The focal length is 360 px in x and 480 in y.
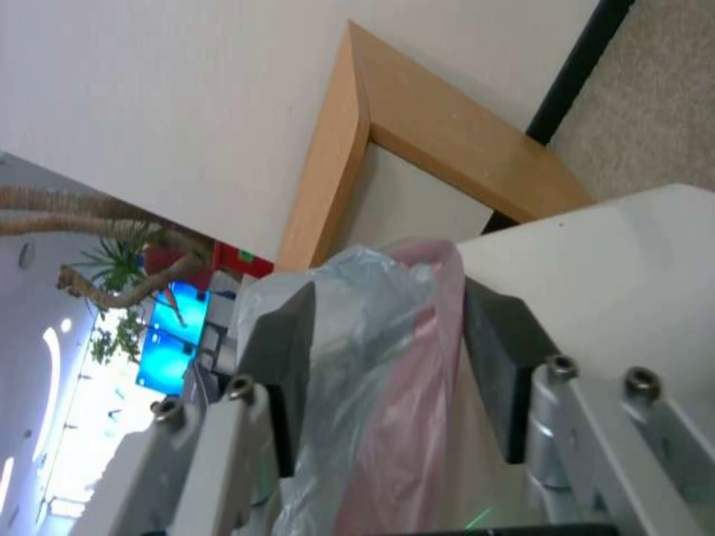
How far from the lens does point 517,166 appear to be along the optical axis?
0.493 meters

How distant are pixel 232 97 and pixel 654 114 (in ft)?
2.265

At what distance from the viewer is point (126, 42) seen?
0.599m

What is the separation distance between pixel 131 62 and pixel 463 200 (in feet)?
1.931

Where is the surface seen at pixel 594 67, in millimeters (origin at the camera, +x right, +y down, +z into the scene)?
(452, -289, 692)

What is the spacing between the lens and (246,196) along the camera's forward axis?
748 mm

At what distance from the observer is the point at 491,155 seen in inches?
18.35

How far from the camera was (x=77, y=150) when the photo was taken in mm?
675

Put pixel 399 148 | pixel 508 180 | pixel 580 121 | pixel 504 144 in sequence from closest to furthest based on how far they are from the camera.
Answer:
pixel 399 148, pixel 508 180, pixel 504 144, pixel 580 121

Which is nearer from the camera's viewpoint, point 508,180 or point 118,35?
point 508,180

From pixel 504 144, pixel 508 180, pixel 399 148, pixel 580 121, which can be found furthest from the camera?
pixel 580 121

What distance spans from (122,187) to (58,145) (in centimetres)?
11.3

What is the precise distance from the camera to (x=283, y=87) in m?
0.654

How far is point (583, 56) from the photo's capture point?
0.683 meters

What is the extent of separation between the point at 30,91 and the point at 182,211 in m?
0.277

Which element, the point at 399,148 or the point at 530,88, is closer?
the point at 399,148

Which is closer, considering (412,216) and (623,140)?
(412,216)

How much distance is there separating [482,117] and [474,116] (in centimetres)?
3.1

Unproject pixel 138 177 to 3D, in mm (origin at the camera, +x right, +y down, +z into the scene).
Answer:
(-435, -134, 711)

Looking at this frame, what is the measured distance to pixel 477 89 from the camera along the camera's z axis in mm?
691

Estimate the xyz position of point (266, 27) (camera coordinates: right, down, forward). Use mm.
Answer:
(-156, -303, 606)

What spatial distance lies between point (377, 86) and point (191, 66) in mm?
395

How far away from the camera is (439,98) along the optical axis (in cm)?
53.1
